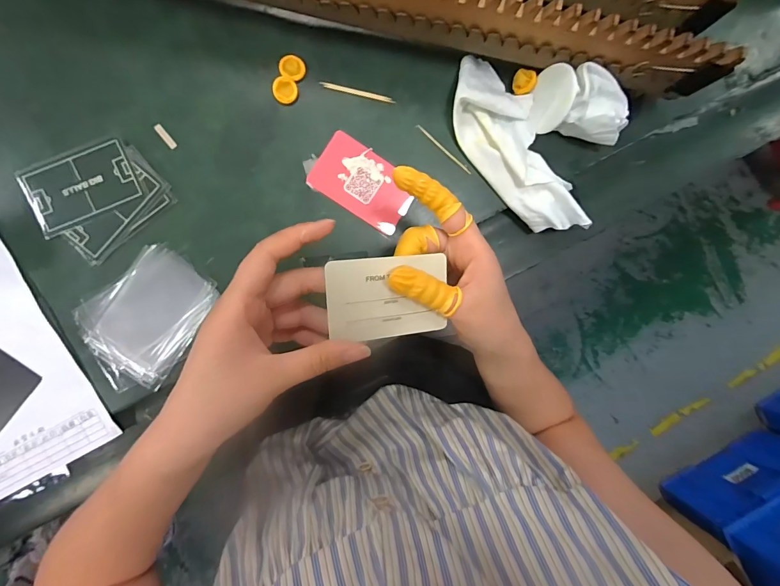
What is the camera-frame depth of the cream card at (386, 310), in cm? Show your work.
Opposite edges: (324, 280), (446, 280)
Real span parallel to the image plane ≈ 8.1 cm
Span in pixels = 446 − 324 = 122 px
Focal length ≈ 380 px
Depth = focal length × real span / span in pixels = 380 × 8.1 / 122 = 25.2 cm
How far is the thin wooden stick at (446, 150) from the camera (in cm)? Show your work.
Opposite edges: (417, 125), (470, 174)
Real span parallel to the image plane ≈ 6.4 cm
Span in pixels = √((470 − 417)² + (174 − 125)²) = 72 px
Depth = focal length × real span / span in pixels = 380 × 6.4 / 72 = 33.8 cm
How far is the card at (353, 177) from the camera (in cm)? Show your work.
Opposite edges: (320, 155), (407, 211)
Real span parallel to the image plane ≈ 9.0 cm
Span in pixels = √((407 − 320)² + (211 − 155)²) = 103 px
Depth = focal length × real span / span in pixels = 380 × 9.0 / 103 = 33.2 cm
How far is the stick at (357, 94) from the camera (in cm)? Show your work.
Opposite edges: (319, 83), (395, 102)
Real span parallel to the image plane ≈ 6.8 cm
Span in pixels = √((395 − 319)² + (102 − 83)²) = 78 px
Depth = focal length × real span / span in pixels = 380 × 6.8 / 78 = 33.1 cm
